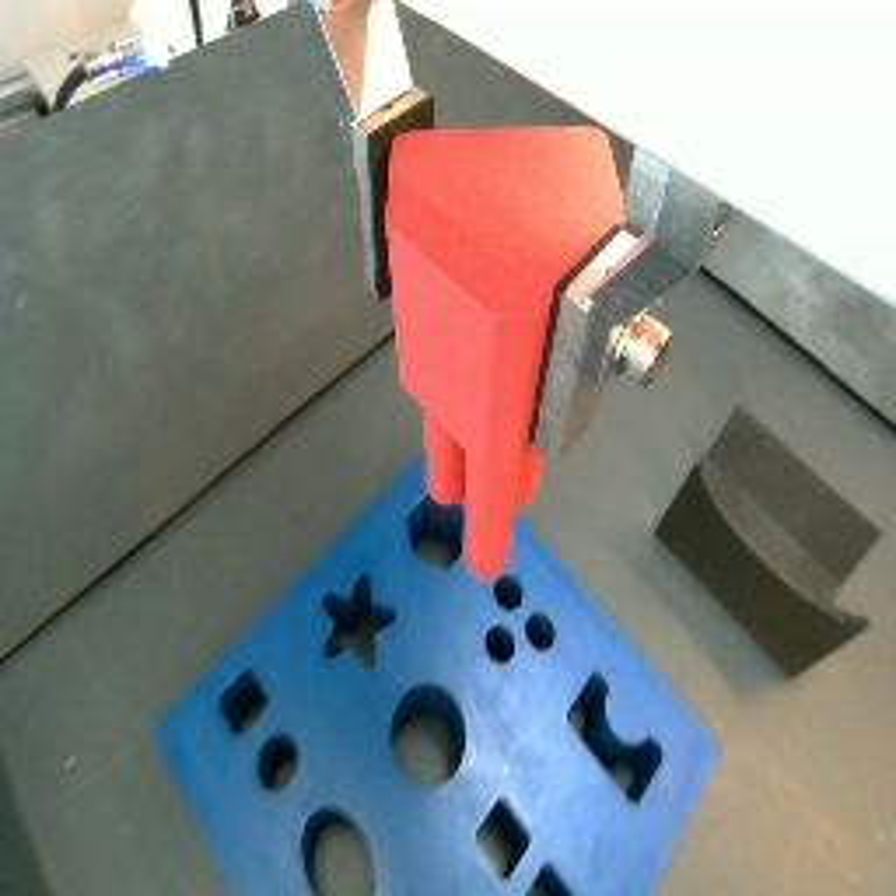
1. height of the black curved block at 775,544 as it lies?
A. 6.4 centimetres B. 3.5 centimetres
A
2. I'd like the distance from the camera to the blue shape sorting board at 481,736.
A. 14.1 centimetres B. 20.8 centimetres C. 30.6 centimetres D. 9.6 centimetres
C
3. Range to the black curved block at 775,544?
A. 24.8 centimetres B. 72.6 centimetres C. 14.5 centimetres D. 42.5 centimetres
D
